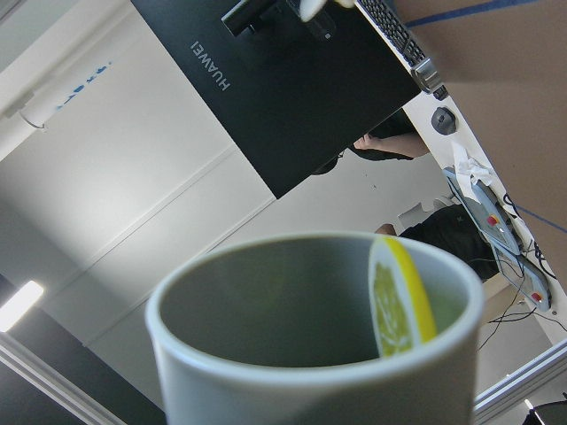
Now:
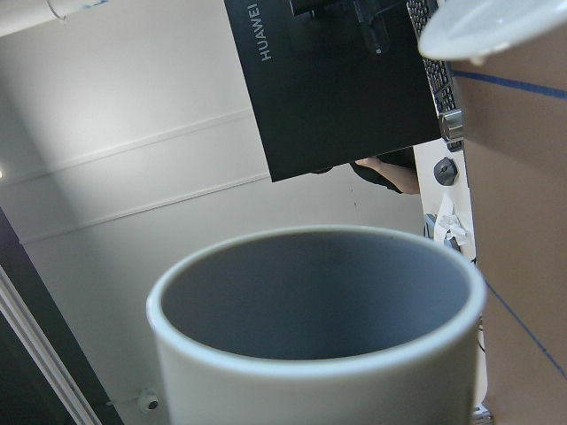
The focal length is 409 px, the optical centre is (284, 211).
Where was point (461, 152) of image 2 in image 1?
[449, 97]
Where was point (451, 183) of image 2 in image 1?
[454, 130]
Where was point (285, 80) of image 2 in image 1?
[251, 99]
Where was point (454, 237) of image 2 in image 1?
[479, 180]
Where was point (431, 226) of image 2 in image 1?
[453, 178]
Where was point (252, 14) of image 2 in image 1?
[197, 52]
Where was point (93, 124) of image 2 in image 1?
[106, 210]
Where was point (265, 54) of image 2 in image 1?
[223, 83]
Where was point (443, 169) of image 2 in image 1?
[440, 120]
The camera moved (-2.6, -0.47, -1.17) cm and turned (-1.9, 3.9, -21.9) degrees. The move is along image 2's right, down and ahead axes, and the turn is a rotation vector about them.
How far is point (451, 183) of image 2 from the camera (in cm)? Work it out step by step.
Same point in image 1: (454, 130)
Lens distortion: small
With the camera's turn undone = (454, 130) rotated by (1.9, -3.9, 21.9) degrees = (443, 181)
Disparity in x = 443 - 451 = -8 px, too small to triangulate
Depth by eye ~ 112.9 cm
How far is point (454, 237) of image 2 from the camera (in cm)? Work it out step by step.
Same point in image 1: (479, 180)
Lens distortion: small
With the camera's turn undone = (479, 180) rotated by (1.9, -3.9, 21.9) degrees = (447, 235)
Disparity in x = 447 - 454 = -7 px, too small to triangulate
Depth by eye ~ 120.7 cm
